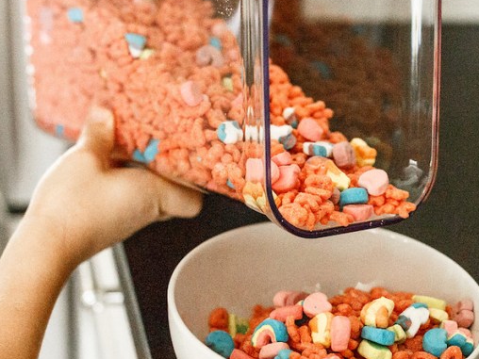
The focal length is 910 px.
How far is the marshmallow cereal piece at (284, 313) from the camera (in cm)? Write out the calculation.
Opposite edges: (269, 317), (302, 310)
Real size ≈ 2.6 cm
Apparent size = √((302 − 269)² + (317 − 310)²) = 34 px
Depth = focal length × real size ÷ apparent size = 910 × 2.6 ÷ 34 = 69.6 cm
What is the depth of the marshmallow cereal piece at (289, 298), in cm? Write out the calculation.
Opposite edges: (272, 300), (306, 295)
Real size ≈ 2.8 cm
Apparent size = √((306 − 272)² + (300 − 295)²) = 34 px
Depth = focal length × real size ÷ apparent size = 910 × 2.8 ÷ 34 = 74.9 cm
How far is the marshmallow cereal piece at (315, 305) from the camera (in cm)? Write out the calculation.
Opposite edges: (303, 311), (331, 303)
Real size ≈ 2.3 cm
Apparent size = √((331 − 303)² + (311 − 303)²) = 29 px
Depth = focal length × real size ÷ apparent size = 910 × 2.3 ÷ 29 = 72.2 cm
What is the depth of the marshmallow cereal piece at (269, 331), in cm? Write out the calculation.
Opposite edges: (251, 337), (289, 337)
Real size ≈ 2.9 cm
Apparent size = 289 − 251 = 38 px
Depth = focal length × real size ÷ apparent size = 910 × 2.9 ÷ 38 = 69.4 cm
